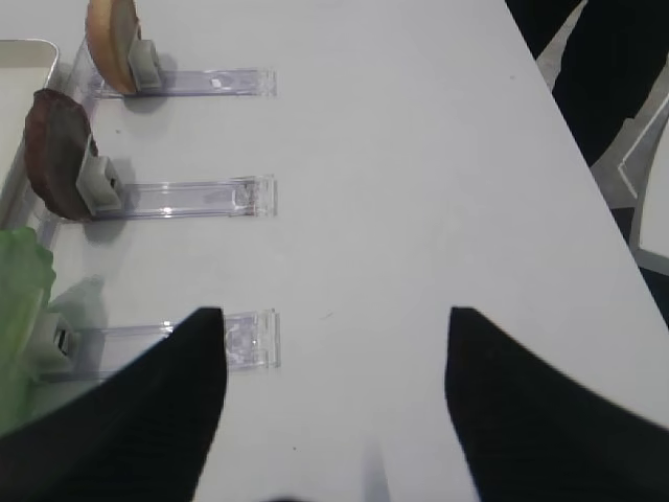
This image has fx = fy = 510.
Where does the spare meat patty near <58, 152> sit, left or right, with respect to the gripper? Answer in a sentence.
For alignment with the spare meat patty near <58, 152>, the direction of travel is left.
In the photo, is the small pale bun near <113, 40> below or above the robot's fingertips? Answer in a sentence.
The small pale bun near <113, 40> appears above the robot's fingertips in the photo.
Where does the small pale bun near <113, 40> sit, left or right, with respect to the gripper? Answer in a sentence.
For alignment with the small pale bun near <113, 40>, the direction of travel is left.
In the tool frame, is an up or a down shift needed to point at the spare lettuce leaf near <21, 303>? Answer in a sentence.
In gripper coordinates, the vertical direction toward the spare lettuce leaf near <21, 303> is down.
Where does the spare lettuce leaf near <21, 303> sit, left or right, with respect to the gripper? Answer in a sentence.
For alignment with the spare lettuce leaf near <21, 303>, the direction of travel is left.
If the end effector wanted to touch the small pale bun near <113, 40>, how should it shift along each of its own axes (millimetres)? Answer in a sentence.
In the end effector's own frame, reaching the small pale bun near <113, 40> takes a move of 177 millimetres to the left, 61 millimetres up and 338 millimetres forward.
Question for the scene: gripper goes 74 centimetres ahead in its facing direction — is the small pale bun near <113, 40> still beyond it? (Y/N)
N
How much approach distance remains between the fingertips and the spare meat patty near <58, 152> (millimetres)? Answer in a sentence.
The approach depth from the fingertips to the spare meat patty near <58, 152> is about 231 millimetres.
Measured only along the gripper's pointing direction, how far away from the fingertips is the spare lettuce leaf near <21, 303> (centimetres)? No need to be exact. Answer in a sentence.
The approach-axis offset between the TCP and the spare lettuce leaf near <21, 303> is 15 centimetres.
